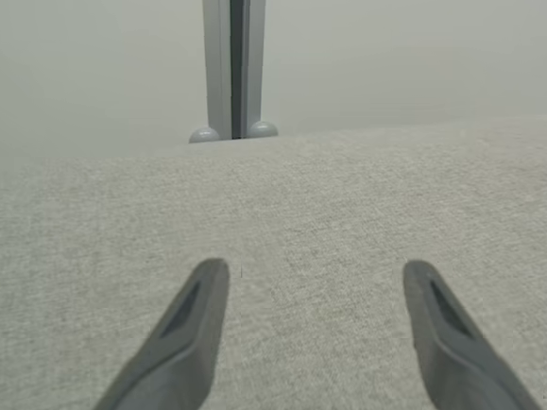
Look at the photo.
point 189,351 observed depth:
79 mm
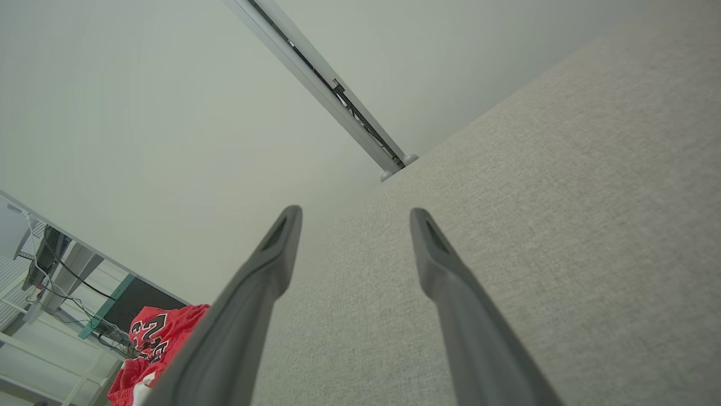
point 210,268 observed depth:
1003 mm
